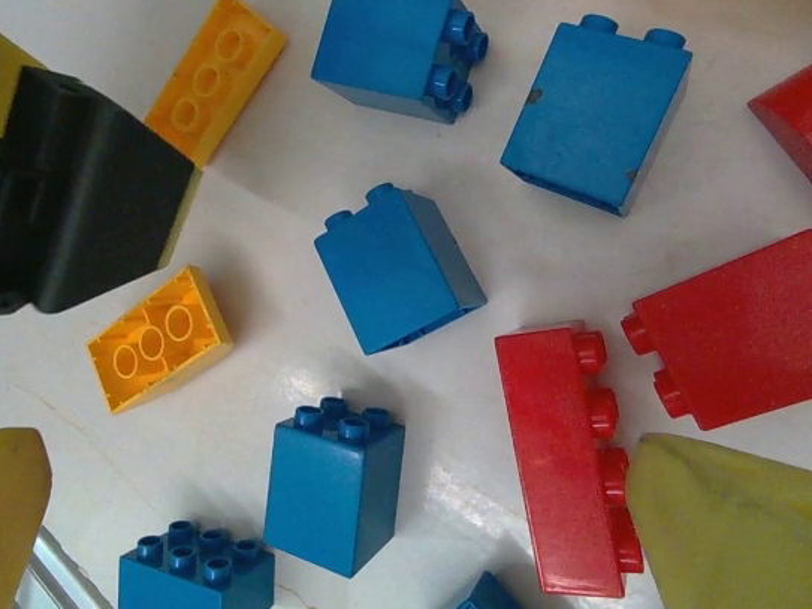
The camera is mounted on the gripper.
If the wrist rolled 180 degrees so the camera is upside down, would the blue brick seen at <607, 92> show up to the right or left of the red lego seen at <730, 331>? Answer: right
From the camera's view, which of the two is not the leftmost: the blue brick seen at <607, 92> or the small blue lego seen at <338, 458>? Answer: the blue brick
Drawing a vertical line through the small blue lego seen at <338, 458>, how many of the red lego seen at <730, 331> and the small blue lego seen at <338, 458> lie strictly to its left in the picture: one or none? Answer: none
